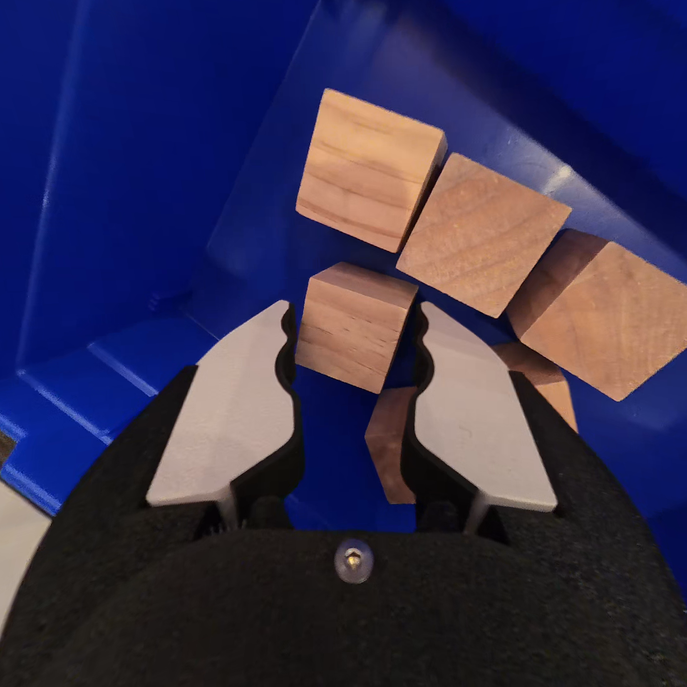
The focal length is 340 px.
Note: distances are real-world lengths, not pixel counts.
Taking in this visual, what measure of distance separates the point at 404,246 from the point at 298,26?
0.09 meters

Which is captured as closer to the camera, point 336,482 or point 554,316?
point 554,316

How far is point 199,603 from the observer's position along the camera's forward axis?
48mm

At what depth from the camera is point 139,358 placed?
0.17 meters

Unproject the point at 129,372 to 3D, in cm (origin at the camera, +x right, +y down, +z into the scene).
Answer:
(-9.8, 1.2, 16.0)

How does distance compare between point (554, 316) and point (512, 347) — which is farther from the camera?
point (512, 347)

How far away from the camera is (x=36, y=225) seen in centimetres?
10.3

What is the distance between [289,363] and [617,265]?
0.10m

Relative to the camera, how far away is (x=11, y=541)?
187.6cm

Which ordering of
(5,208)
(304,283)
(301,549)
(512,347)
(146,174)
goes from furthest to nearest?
1. (304,283)
2. (512,347)
3. (146,174)
4. (5,208)
5. (301,549)

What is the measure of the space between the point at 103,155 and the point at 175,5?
4.6 centimetres

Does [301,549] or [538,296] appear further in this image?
[538,296]

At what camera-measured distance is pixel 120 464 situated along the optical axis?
7.0cm

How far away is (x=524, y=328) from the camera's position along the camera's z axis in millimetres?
110

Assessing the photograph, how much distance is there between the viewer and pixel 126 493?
6.5 cm

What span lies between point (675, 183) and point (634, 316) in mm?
53

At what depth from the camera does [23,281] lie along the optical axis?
112 millimetres

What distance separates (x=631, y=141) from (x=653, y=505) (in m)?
0.17

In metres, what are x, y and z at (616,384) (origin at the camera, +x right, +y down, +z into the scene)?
(0.089, 0.013, 0.106)

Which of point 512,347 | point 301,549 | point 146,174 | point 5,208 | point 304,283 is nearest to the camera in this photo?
point 301,549

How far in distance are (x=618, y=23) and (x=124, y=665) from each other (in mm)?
148

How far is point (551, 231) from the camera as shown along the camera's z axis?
94mm

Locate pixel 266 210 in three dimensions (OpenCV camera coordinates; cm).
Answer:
(-3.7, -6.5, 16.0)
